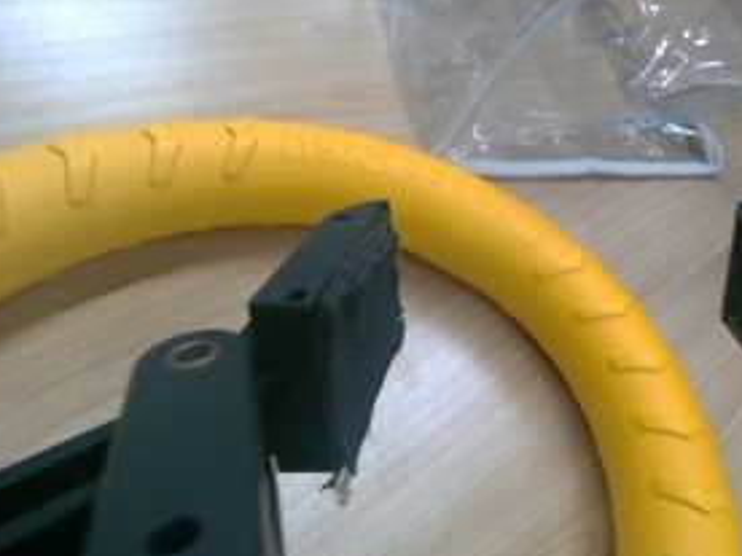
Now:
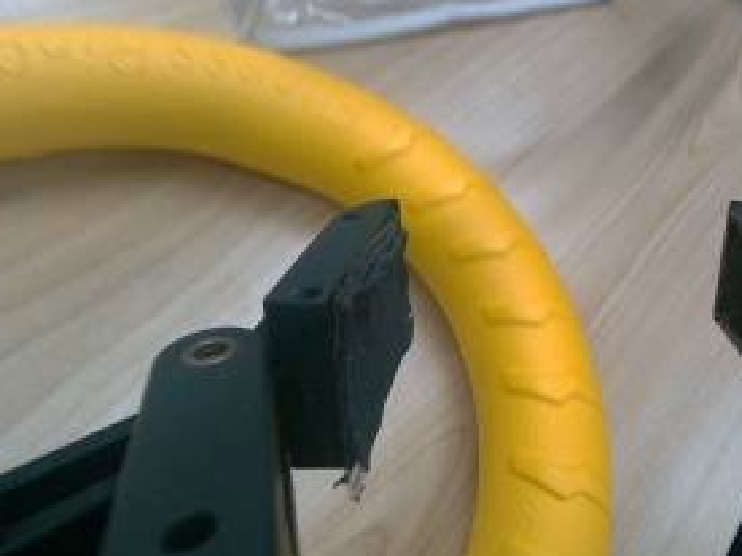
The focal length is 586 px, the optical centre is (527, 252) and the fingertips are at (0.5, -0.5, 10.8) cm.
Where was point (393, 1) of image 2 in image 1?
[546, 149]
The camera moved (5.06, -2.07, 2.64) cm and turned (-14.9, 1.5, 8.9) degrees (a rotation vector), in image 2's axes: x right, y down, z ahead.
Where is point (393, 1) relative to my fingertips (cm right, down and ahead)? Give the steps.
Same point in image 1: (546, 149)
Lens distortion: small
Corrected for the turn = (546, 149) rotated by (14.9, -1.5, -8.9) degrees = (501, -20)
Shift in x = 501 - 393 = 108 px
Pixels from centre = 501 - 527 = -26 px
Depth = (focal length × move right - pixels from centre × move ahead) / shift = (586 × 5.06 - (-26) × 2.64) / 108 = (2965.16 - (-68.64)) / 108 = 3033.8 / 108 = 28.1 cm
Right of the camera ≈ -6.4 cm
Down from the camera ≈ -12.2 cm
From the fingertips = (right, down, depth) - fingertips = (-6.4, -12.2, 28.1) - (0.5, -0.5, 10.8) = (-6.9, -11.7, 17.3) cm
Would closing now pinch that exact spot? no
